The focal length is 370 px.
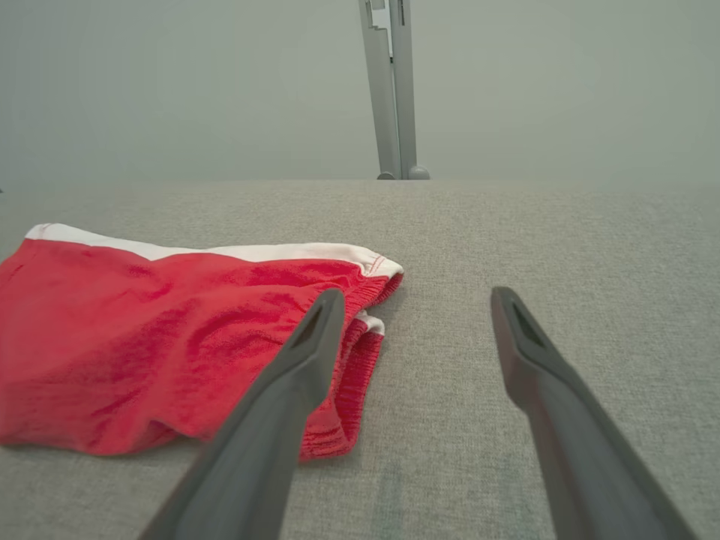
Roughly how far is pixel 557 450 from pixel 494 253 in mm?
211

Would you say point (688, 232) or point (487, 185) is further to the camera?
point (487, 185)

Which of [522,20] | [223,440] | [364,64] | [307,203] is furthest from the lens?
[364,64]

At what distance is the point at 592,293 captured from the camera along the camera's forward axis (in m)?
0.218

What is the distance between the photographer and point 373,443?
6.67 inches

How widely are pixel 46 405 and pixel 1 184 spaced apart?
110.5 centimetres

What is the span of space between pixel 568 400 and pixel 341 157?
2.210 ft

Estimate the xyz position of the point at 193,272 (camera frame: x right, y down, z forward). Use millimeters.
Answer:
(-99, 2, 236)

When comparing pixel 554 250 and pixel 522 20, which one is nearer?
pixel 554 250

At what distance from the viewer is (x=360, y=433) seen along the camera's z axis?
0.572 feet

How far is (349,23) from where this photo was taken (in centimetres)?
55.2

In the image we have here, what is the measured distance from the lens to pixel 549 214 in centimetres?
29.5

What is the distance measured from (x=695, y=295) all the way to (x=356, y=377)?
0.214 meters

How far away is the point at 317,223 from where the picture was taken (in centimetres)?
32.1

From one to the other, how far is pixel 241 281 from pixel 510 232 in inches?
7.76

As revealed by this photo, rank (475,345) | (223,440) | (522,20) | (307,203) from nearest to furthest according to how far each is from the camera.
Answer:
(223,440) < (475,345) < (307,203) < (522,20)

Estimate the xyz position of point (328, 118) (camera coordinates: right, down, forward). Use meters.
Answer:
(-0.053, -0.263, 0.654)

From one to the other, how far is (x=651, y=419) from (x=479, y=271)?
12.5 cm

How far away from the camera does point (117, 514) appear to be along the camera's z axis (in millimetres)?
167

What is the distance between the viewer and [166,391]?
0.542 feet

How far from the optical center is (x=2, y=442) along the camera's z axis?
183mm

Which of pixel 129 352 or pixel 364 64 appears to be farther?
pixel 364 64

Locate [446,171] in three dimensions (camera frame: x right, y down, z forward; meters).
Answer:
(0.161, -0.183, 0.675)
